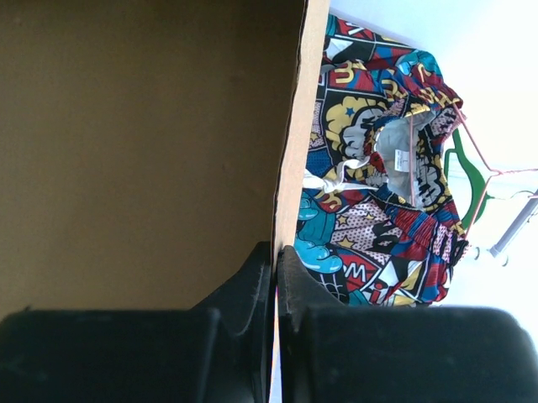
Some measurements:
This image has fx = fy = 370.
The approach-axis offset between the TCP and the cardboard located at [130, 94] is 8.7cm.
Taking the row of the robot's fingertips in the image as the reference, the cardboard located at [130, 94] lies above it.
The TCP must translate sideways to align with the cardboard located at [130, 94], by 7.5cm left.
